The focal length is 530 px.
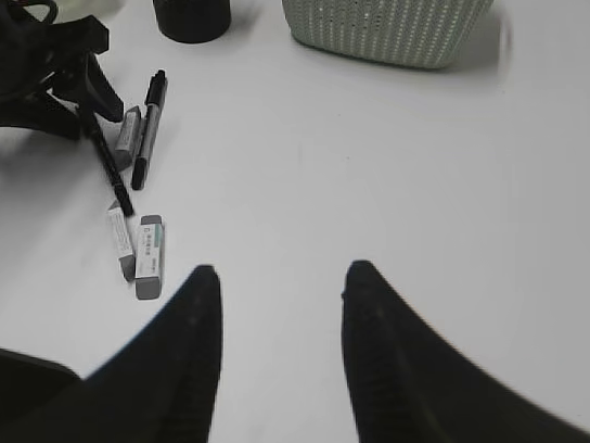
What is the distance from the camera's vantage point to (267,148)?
431 mm

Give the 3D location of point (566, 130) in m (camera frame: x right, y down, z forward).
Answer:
(0.228, -0.076, 0.448)

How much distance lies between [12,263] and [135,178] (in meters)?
0.101

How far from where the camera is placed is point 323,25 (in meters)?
0.475

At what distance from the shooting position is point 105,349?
1.092 ft

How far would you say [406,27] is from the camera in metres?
0.452

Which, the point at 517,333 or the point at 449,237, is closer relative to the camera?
the point at 517,333

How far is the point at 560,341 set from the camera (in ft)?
1.122

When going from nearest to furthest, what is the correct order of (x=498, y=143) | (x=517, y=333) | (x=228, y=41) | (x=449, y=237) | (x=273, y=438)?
(x=273, y=438), (x=517, y=333), (x=449, y=237), (x=498, y=143), (x=228, y=41)

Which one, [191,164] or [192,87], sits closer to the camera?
[191,164]

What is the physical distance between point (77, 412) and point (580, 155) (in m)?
0.453

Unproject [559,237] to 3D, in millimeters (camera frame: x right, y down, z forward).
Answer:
(189, 11, 387)

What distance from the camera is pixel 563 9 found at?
55.0cm

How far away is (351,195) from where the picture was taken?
40.4 cm

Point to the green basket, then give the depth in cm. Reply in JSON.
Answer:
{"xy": [392, 3], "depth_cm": 43.5}

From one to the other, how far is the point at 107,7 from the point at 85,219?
0.872ft

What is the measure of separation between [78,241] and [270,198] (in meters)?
0.140

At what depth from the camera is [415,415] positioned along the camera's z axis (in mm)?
68
